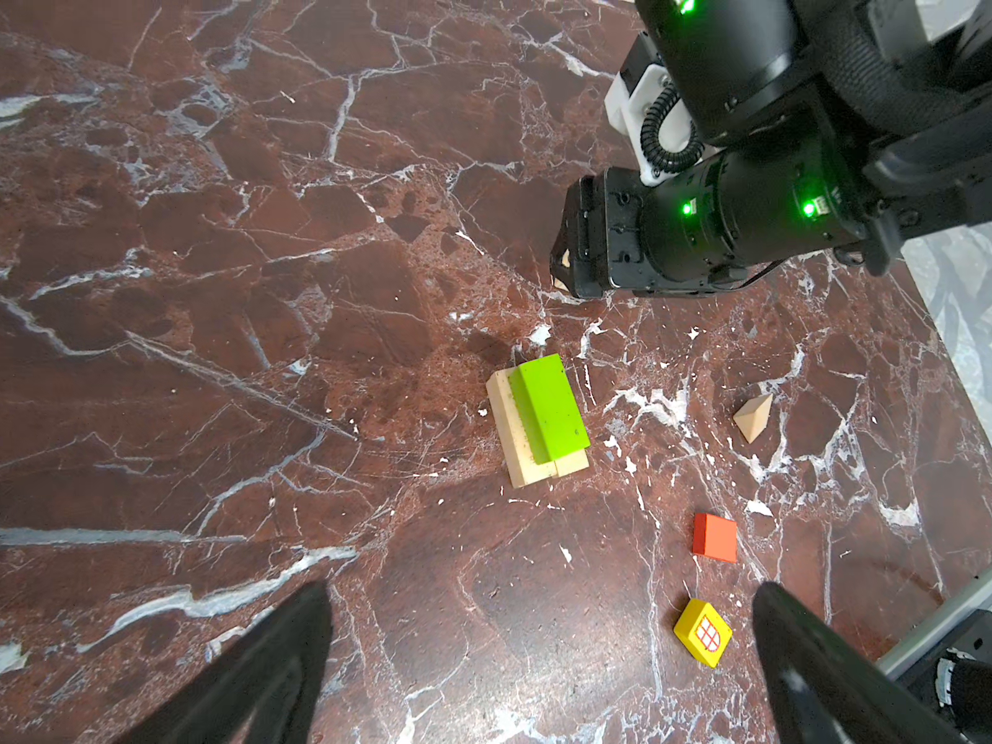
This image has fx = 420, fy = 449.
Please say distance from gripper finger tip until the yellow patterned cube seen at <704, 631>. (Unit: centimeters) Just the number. 27.3
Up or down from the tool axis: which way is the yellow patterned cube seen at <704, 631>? down
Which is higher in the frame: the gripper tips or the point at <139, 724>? the gripper tips
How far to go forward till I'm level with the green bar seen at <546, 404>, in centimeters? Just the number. 16.7
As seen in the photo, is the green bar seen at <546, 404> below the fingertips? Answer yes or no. no
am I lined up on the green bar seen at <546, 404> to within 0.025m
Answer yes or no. no
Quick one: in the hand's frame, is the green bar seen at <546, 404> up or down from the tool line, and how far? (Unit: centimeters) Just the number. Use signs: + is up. -4.9
